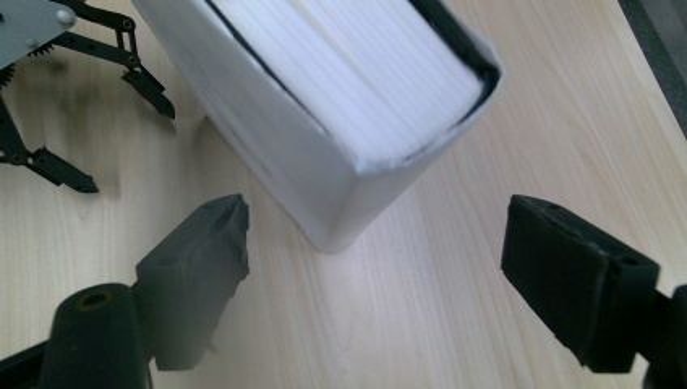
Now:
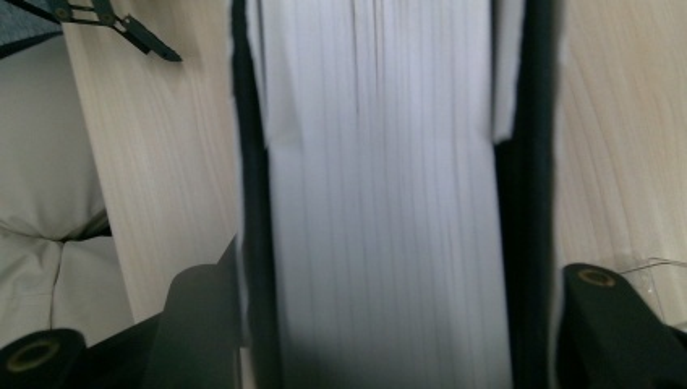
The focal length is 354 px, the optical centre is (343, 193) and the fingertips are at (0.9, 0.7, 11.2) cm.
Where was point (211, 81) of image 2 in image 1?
[124, 204]
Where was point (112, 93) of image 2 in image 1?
[13, 218]
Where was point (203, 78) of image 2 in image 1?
[117, 203]
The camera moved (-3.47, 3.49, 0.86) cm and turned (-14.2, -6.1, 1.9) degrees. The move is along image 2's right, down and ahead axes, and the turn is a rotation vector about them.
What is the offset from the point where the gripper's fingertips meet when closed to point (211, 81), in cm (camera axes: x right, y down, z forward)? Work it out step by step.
In image 1: (124, 204)
Lens distortion: small
Corrected for the turn = (124, 204) rotated by (14.2, 6.1, -1.9) degrees = (168, 123)
Disparity in x = 168 − 211 = -43 px
Pixels from centre = 168 − 343 = -175 px
Depth = (focal length × move right − pixels from centre × move ahead) / disparity = (354 × (-3.47) − (-175) × 0.86) / (-43) = (-1228.38 − (-150.5)) / (-43) = -1077.88 / (-43) = 25.1 cm
Right of the camera = (x − centre x) × depth / focal length = (211 − 343) × 25.1 / 354 = -9.4 cm
Down from the camera = (y − centre y) × depth / focal length = (81 − 193) × 25.1 / 354 = -7.9 cm
Offset = (right, down, depth) − fingertips = (-9.4, -7.9, 25.1) − (0.9, 0.7, 11.2) = (-10.3, -8.6, 13.9) cm
Would closing now pinch that exact spot? no
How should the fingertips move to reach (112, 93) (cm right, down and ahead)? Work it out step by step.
In image 1: (13, 218)
Lens distortion: small
Corrected for the turn = (13, 218) rotated by (14.2, 6.1, -1.9) degrees = (74, 141)
Disparity in y = 141 − 93 = 48 px
Pixels from centre = 141 − 193 = -52 px
Depth = (focal length × move down − pixels from centre × move ahead) / disparity = (354 × 3.49 − (-52) × 0.86) / 48 = (1235.46 − (-44.72)) / 48 = 1280.18 / 48 = 26.7 cm
Right of the camera ≈ -17.6 cm
Down from the camera ≈ -7.7 cm
Offset = (right, down, depth) − fingertips = (-17.6, -7.7, 26.7) − (0.9, 0.7, 11.2) = (-18.5, -8.4, 15.5) cm
Would closing now pinch that exact spot? no
